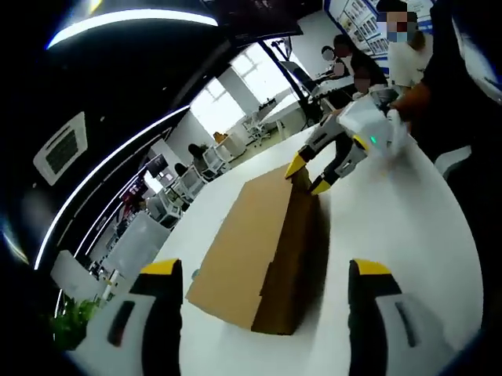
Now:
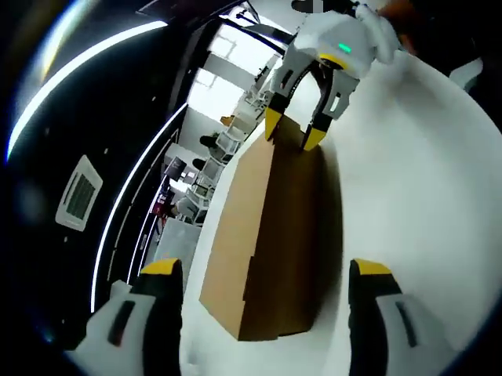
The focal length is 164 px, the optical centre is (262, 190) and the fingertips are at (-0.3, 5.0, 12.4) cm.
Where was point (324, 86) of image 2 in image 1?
[340, 151]
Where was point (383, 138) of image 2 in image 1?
[370, 197]
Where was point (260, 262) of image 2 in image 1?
[273, 272]
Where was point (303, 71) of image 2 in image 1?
[333, 137]
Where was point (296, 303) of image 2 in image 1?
[289, 309]
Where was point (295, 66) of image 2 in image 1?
[329, 131]
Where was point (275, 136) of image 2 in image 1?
[294, 177]
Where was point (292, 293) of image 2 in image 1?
[288, 300]
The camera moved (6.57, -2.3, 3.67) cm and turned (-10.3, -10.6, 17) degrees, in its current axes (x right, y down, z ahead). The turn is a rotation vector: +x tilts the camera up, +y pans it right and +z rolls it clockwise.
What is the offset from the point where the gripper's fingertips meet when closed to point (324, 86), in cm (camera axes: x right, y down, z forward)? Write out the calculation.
Match in image 1: (340, 151)
Lens distortion: significant, but it mostly cancels in the depth
Corrected for the turn = (340, 151) rotated by (10.3, 10.6, -17) degrees = (366, 81)
Parallax in x = 366 - 324 = 42 px
Pixels from centre = 366 - 262 = 104 px
Depth = (focal length · move right - pixels from centre · move ahead) / parallax = (164 · 6.57 - 104 · 3.67) / 42 = (1077.48 - 381.68) / 42 = 695.8 / 42 = 16.6 cm
Right of the camera ≈ 7.8 cm
Down from the camera ≈ -13.1 cm
From the fingertips = (right, down, depth) - fingertips = (7.8, -13.1, 16.6) - (-0.3, 5.0, 12.4) = (8.1, -18.1, 4.2) cm
Would the fingertips close on that exact spot? no
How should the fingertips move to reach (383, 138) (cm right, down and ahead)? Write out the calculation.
Match in image 1: (370, 197)
Lens distortion: too large to triangulate
Depth by eye ≈ 16.3 cm
Right of the camera ≈ 15.9 cm
Down from the camera ≈ -6.8 cm
From the fingertips = (right, down, depth) - fingertips = (15.9, -6.8, 16.3) - (-0.3, 5.0, 12.4) = (16.2, -11.8, 3.9) cm
Would the fingertips close on that exact spot? no
